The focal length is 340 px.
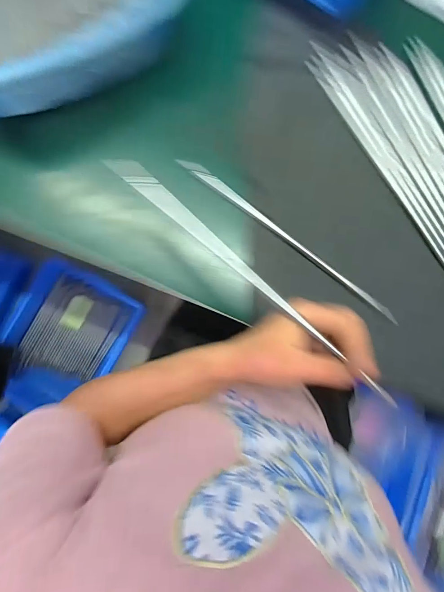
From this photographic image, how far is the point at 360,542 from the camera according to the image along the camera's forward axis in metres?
0.227

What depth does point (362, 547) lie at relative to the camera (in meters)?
0.224

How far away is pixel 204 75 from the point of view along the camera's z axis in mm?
404

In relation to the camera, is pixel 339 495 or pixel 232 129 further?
pixel 232 129

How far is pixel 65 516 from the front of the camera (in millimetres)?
191

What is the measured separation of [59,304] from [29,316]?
0.267ft

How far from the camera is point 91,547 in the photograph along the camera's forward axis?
0.619 feet

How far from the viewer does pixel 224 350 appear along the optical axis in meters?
0.278

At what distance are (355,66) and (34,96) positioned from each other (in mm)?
337

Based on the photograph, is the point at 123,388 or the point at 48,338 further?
the point at 48,338

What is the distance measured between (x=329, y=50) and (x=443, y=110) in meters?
0.146

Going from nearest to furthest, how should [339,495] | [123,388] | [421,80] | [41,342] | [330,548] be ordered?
1. [330,548]
2. [339,495]
3. [123,388]
4. [421,80]
5. [41,342]

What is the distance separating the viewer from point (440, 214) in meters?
0.386

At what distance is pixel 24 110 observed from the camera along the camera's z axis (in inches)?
13.58

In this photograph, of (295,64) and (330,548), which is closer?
(330,548)

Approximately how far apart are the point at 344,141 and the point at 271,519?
39.0cm

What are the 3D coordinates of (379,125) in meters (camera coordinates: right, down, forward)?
(0.176, -0.190, 0.382)

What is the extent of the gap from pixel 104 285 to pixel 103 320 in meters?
0.105

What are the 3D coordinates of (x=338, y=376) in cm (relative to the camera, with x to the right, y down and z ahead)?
(8.8, 6.1, 26.1)

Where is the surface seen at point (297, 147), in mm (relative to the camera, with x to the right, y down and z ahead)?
(93, -184, 424)

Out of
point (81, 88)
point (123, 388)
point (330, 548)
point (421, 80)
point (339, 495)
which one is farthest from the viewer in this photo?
point (421, 80)

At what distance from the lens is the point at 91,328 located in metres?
1.015

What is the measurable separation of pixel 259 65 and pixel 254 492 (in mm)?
438
